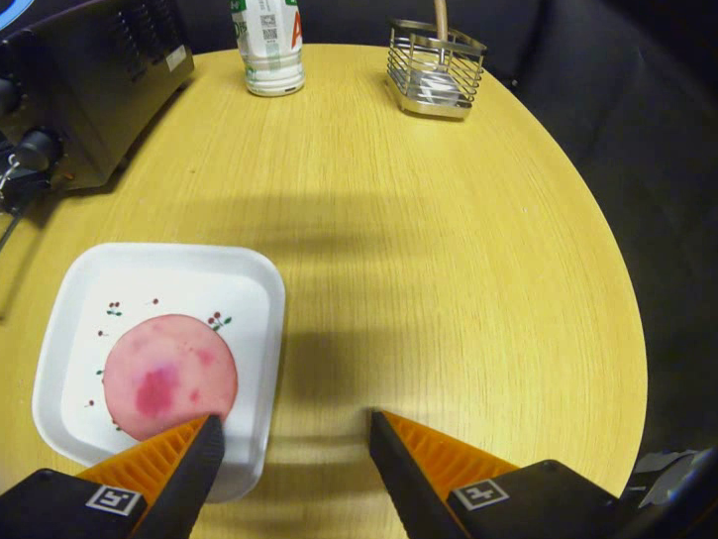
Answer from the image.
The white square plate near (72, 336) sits 15.1 centimeters from the camera.
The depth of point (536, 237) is 23.0 centimeters.
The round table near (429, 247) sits 21.3 centimeters from the camera.
